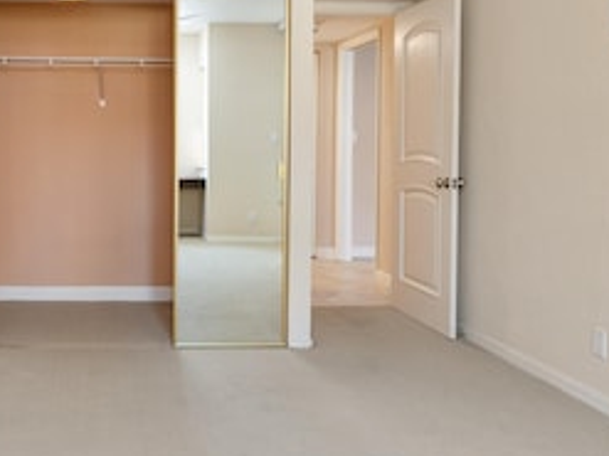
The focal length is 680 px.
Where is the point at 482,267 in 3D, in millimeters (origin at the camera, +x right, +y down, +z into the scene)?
(924, 192, 4263)

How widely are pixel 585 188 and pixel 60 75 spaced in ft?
10.6

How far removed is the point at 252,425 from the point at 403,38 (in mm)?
2909

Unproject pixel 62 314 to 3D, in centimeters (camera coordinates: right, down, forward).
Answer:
(-159, 57, 432)

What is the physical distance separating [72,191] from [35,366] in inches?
67.1

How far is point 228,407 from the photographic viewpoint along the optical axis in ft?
9.93

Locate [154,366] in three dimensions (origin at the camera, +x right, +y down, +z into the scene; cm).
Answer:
(-78, 69, 347)

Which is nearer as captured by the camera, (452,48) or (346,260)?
(452,48)

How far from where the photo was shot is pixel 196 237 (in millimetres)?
4020

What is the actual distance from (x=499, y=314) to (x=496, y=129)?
0.99 m

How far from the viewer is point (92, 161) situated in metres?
4.69

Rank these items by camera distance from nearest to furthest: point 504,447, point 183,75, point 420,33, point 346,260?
1. point 504,447
2. point 183,75
3. point 420,33
4. point 346,260

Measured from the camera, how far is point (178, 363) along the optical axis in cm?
354

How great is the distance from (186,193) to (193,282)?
0.52 m

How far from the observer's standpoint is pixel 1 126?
449cm

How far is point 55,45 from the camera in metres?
4.49

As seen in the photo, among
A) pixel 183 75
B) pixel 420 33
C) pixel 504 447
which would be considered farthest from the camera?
pixel 420 33

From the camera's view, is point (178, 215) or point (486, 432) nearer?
point (486, 432)

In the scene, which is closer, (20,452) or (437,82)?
(20,452)

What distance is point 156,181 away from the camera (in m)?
4.83

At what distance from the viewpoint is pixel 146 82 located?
4.71 meters

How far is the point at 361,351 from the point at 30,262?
234 cm

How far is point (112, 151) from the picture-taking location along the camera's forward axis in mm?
4725
